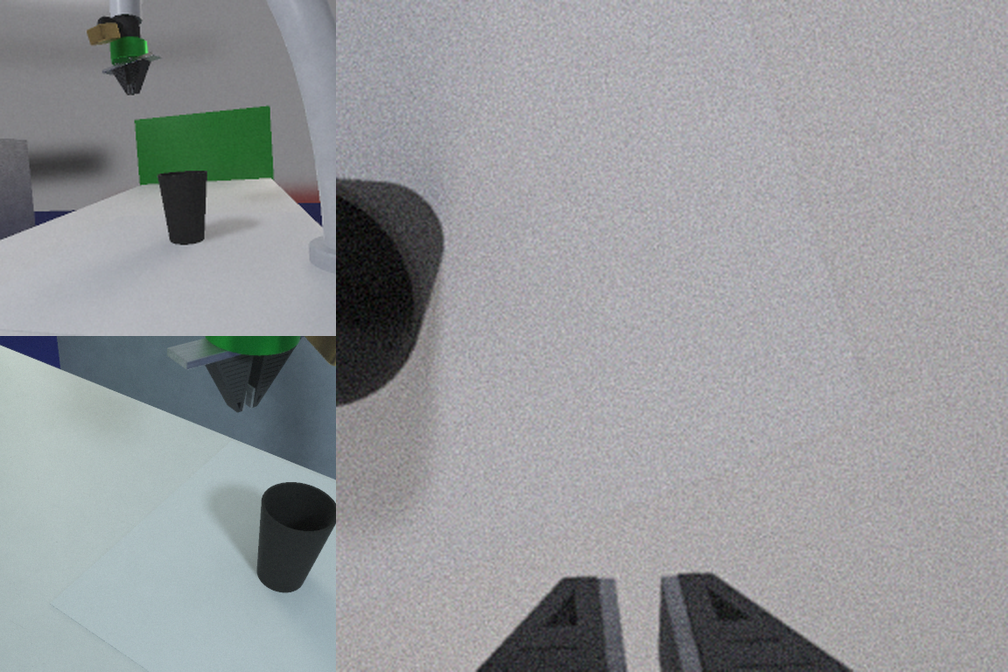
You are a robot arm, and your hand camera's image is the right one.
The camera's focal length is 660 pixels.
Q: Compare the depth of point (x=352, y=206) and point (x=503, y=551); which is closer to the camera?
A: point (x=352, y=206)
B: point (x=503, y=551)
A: A
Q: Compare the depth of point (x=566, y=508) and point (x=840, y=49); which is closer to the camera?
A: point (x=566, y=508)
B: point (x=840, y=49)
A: B
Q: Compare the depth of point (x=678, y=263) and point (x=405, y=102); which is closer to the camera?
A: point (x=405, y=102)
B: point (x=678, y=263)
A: A
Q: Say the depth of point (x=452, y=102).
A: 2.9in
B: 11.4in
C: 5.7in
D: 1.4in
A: B
